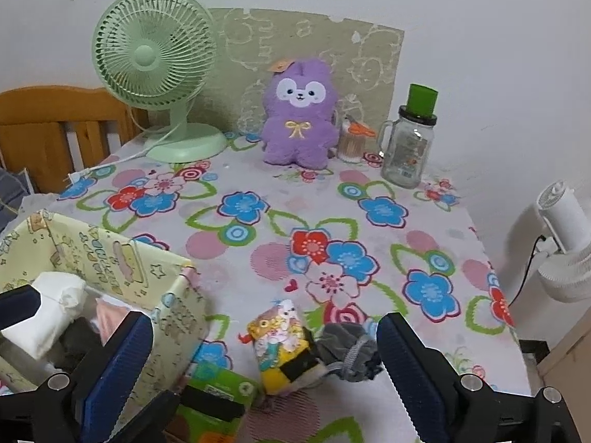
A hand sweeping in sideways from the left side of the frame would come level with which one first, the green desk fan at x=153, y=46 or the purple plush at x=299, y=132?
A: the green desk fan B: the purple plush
A

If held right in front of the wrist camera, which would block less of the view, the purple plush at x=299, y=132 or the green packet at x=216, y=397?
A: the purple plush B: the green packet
B

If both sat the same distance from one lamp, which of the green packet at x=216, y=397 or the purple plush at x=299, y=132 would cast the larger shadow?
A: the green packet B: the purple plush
B

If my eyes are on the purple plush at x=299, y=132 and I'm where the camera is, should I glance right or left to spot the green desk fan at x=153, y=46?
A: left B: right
A

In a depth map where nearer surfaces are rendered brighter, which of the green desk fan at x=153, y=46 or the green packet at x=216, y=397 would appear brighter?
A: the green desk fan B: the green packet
B

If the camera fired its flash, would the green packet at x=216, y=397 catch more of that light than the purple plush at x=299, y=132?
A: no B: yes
B

